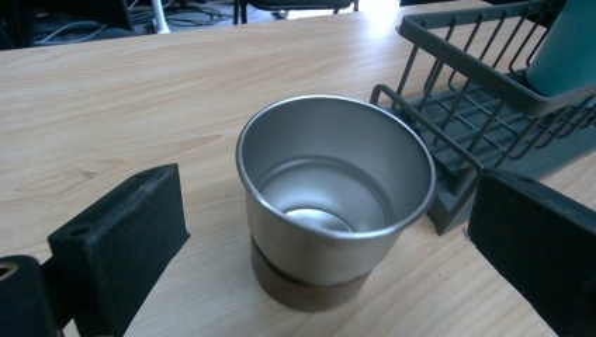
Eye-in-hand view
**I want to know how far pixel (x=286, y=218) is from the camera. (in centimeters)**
9.7

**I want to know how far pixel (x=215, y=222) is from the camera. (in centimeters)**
19.1

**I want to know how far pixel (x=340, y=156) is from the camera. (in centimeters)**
16.5

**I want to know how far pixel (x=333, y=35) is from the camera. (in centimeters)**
39.4

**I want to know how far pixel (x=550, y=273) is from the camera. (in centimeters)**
6.5

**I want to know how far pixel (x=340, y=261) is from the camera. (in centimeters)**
11.2

